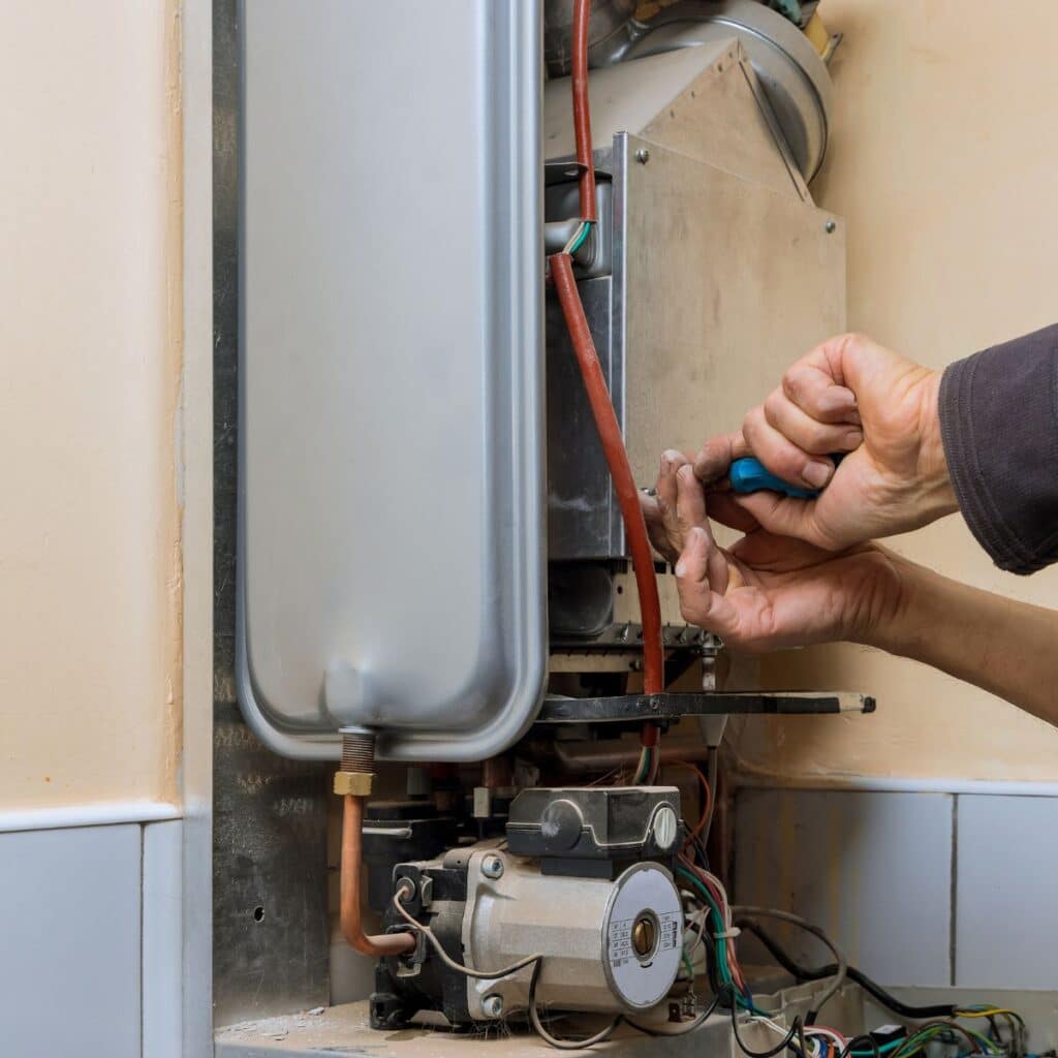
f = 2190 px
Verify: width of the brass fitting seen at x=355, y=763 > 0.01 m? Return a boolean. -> True
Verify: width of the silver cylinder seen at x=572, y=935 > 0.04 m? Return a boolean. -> True
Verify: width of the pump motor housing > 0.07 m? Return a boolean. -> True
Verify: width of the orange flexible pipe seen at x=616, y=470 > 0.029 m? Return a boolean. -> False
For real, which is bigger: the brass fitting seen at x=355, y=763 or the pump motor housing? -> The pump motor housing
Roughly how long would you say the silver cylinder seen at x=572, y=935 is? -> 0.14 m
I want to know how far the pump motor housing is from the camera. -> 1.40 m
